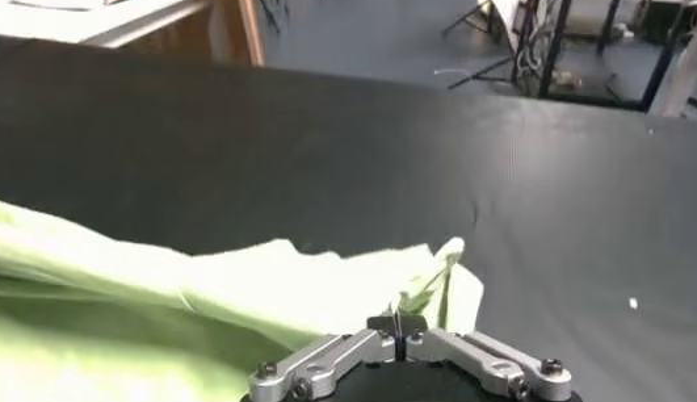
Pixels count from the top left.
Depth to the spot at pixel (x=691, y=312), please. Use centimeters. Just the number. 28.1
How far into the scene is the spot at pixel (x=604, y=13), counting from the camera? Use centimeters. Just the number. 322.0
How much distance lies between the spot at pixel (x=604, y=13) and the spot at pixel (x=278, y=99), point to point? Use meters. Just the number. 3.601
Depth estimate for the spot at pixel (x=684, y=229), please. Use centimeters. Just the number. 34.4
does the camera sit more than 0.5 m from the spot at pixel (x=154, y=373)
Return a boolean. False
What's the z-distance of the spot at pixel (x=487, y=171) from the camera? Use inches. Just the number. 16.5
